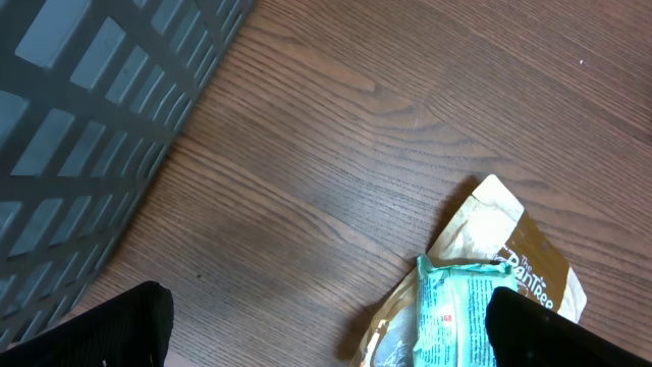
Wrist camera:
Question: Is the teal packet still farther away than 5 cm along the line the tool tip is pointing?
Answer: yep

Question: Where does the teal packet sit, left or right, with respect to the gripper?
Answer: right

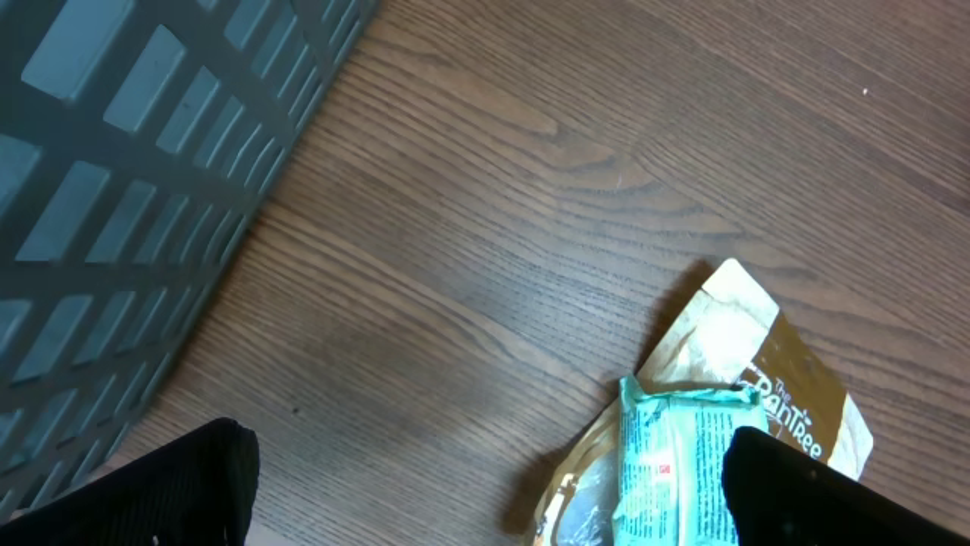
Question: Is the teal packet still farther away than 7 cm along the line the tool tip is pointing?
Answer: yep

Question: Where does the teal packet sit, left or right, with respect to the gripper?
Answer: right

